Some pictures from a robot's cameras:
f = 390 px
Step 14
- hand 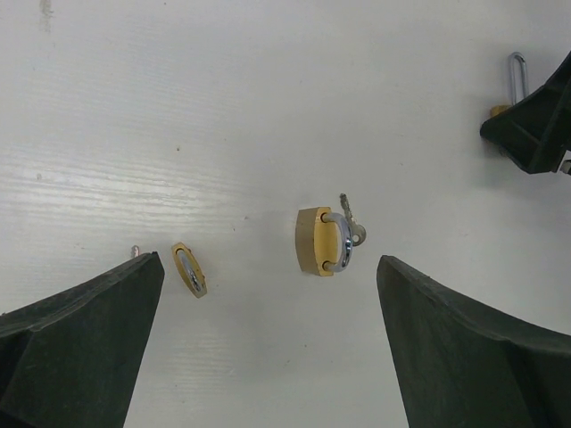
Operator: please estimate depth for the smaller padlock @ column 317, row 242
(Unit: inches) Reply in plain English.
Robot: Close to 10.4 in.
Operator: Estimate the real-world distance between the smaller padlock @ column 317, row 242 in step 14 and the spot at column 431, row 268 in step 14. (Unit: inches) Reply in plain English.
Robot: Estimated: 5.0 in.
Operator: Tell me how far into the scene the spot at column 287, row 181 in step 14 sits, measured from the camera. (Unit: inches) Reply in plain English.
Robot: It's 11.7 in away.
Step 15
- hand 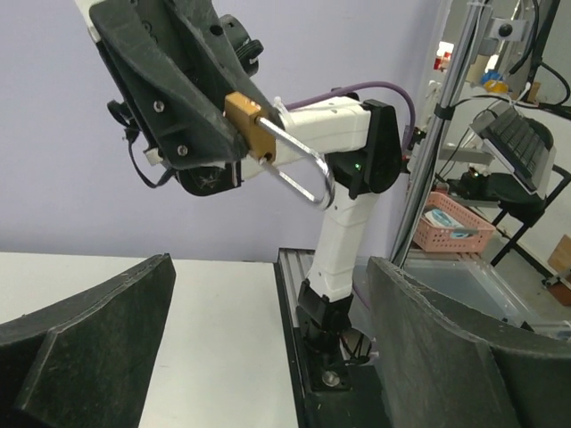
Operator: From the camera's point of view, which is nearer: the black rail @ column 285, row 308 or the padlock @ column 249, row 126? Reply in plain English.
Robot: I'd say the padlock.
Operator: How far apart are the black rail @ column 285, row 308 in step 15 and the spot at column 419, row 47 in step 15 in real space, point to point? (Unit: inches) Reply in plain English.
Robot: The distance is about 24.6 in.
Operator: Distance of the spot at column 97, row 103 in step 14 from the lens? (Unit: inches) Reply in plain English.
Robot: It's roughly 10.3 in from the lens.
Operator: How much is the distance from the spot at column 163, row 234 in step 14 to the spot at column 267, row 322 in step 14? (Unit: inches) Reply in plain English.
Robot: 3.9 in or so.
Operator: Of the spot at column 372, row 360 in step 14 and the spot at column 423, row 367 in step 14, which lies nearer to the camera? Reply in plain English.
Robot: The spot at column 423, row 367 in step 14 is nearer the lens.
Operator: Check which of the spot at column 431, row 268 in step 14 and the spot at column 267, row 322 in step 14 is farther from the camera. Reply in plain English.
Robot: The farther one is the spot at column 431, row 268 in step 14.
